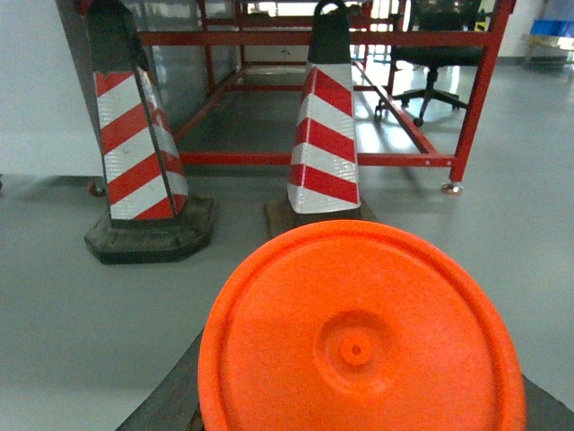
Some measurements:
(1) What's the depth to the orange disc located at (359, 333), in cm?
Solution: 6.6
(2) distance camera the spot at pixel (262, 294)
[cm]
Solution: 6.7
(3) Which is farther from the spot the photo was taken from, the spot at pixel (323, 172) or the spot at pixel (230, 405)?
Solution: spot at pixel (323, 172)
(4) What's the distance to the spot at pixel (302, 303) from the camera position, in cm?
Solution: 6.6
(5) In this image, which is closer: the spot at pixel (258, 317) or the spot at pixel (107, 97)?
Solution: spot at pixel (258, 317)
